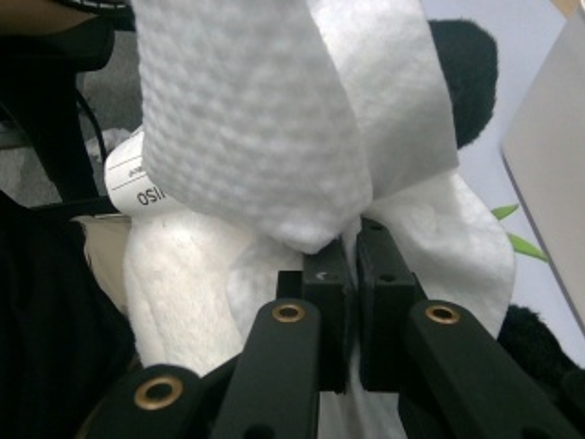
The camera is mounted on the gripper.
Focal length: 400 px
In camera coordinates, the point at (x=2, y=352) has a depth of 33.6 cm.
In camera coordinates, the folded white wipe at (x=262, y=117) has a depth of 7.7 cm.
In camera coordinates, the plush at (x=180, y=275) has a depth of 13.0 cm.
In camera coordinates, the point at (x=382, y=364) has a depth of 7.9 cm.
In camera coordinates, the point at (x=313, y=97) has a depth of 7.5 cm.
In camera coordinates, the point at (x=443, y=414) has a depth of 5.7 cm.
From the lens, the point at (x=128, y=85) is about 142.5 cm away.
